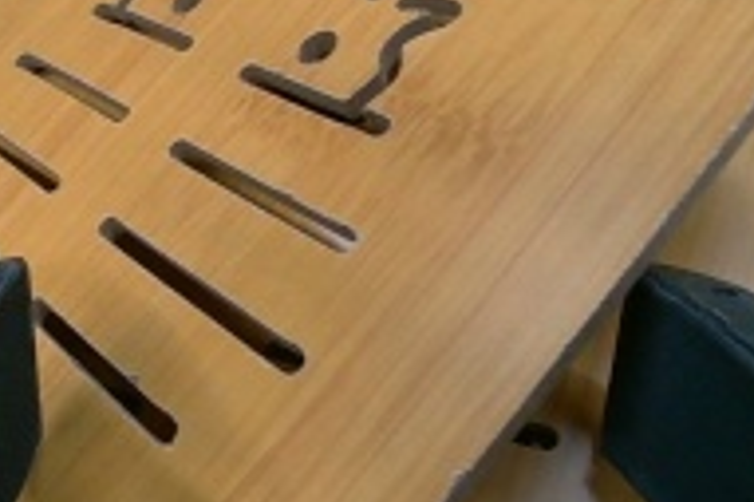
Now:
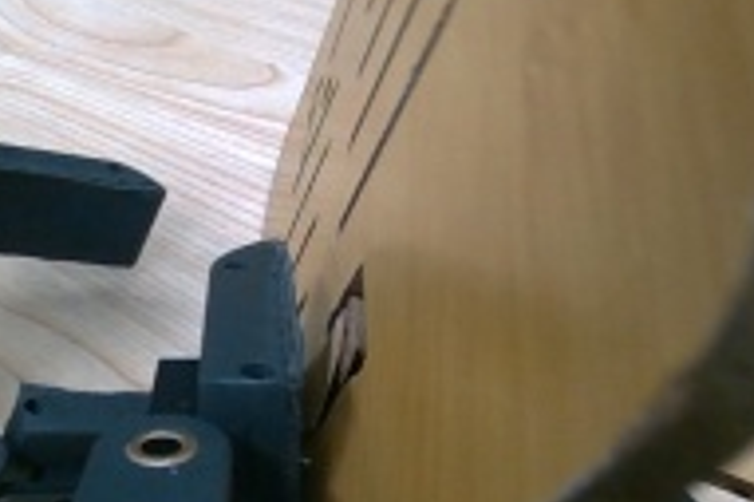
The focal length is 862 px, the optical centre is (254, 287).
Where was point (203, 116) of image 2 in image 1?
out of view
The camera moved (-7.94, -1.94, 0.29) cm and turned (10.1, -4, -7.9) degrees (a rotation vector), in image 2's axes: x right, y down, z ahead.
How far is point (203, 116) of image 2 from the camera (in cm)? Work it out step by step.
In image 1: out of view, so can't triangulate
Depth by eye ≈ 23.9 cm
